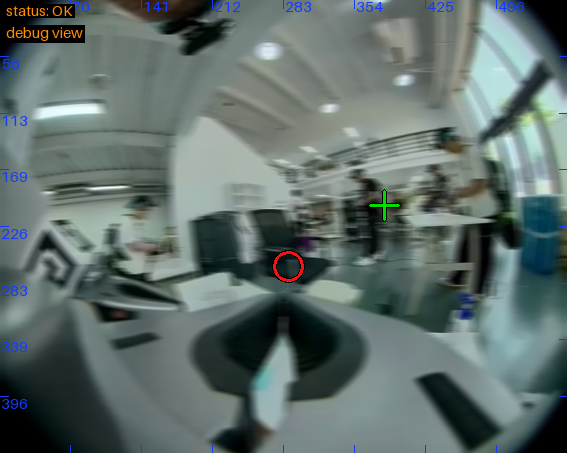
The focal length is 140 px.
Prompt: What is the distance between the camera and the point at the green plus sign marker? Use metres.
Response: 1.85

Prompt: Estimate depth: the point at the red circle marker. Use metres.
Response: 1.14

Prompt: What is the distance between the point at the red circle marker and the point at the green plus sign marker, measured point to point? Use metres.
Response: 1.76

